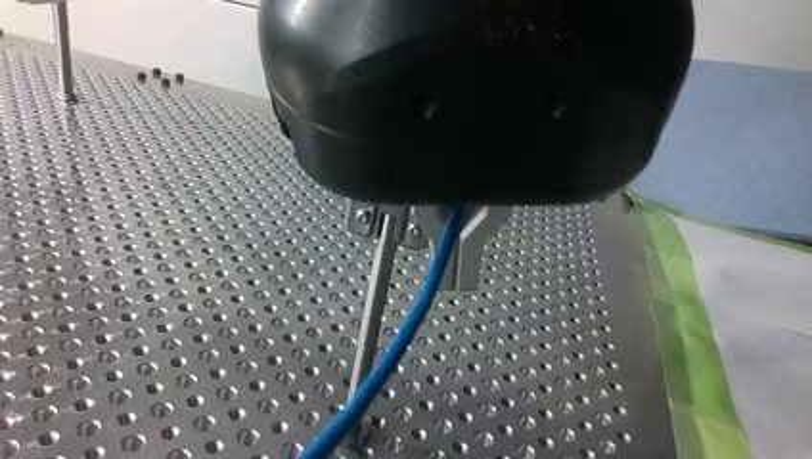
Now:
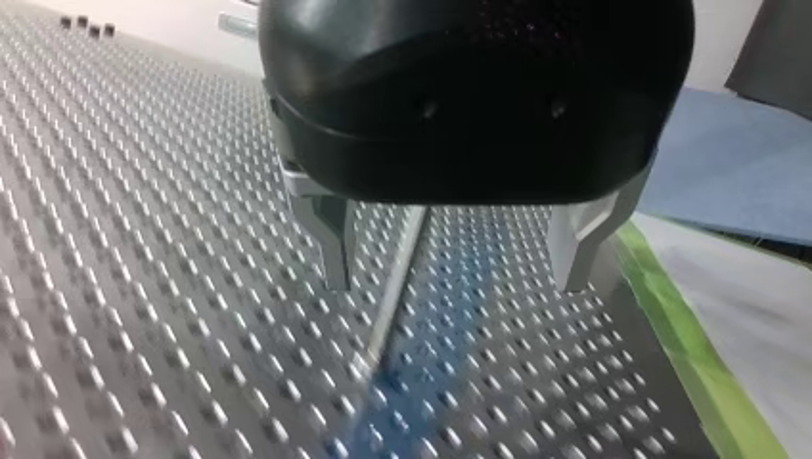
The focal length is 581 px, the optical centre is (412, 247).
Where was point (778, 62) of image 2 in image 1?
out of view
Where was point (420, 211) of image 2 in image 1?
[367, 310]
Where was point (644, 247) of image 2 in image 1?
[687, 273]
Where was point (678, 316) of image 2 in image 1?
[701, 359]
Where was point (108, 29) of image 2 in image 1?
[178, 78]
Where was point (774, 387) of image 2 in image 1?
[794, 441]
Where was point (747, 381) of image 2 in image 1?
[761, 436]
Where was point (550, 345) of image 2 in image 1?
[538, 404]
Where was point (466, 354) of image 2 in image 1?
[444, 419]
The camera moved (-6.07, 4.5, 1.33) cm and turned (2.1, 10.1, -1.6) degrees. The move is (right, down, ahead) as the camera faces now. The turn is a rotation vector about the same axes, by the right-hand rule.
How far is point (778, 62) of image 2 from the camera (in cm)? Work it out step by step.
In image 1: out of view, so can't triangulate
Estimated depth ≈ 110.8 cm
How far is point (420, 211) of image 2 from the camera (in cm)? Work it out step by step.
In image 1: (367, 310)
Lens distortion: small
Without the rotation = (367, 310) rotated by (-2.1, -10.1, 1.6) degrees = (259, 331)
Disparity in x = 259 - 420 = -161 px
Pixels from centre = 259 - 412 = -153 px
Depth = (focal length × move right - pixels from centre × move ahead) / disparity = (581 × (-6.07) - (-153) × 1.33) / (-161) = (-3526.67 - (-203.49)) / (-161) = -3323.18 / (-161) = 20.6 cm
